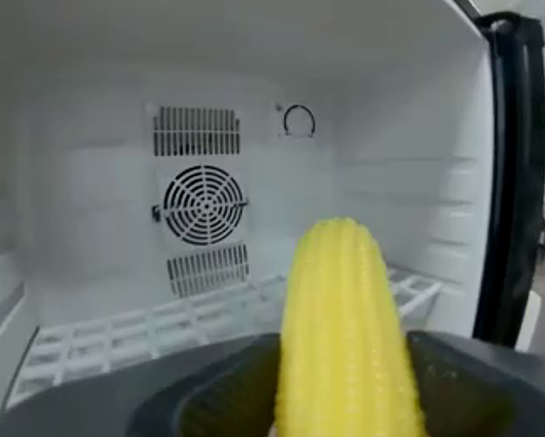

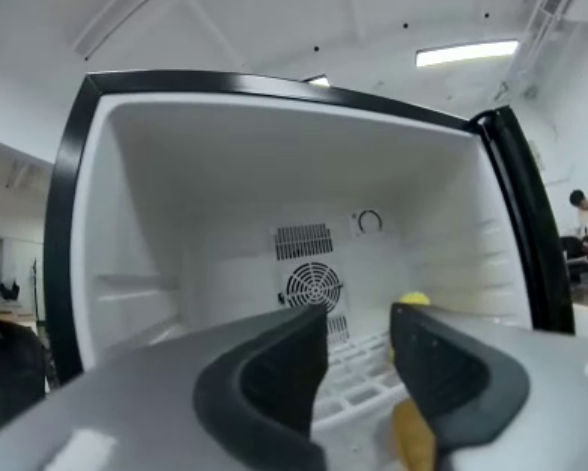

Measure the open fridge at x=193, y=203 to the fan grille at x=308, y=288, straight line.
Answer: 20.0 centimeters
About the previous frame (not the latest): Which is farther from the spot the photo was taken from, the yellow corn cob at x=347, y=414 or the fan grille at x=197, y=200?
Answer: the fan grille
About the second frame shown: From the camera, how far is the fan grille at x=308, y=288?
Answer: 34.8 centimeters
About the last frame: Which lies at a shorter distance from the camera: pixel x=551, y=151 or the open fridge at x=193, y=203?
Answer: the open fridge at x=193, y=203
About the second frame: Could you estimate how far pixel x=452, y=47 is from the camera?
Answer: 141.0 centimeters
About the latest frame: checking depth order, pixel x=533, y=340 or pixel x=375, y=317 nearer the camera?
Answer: pixel x=533, y=340
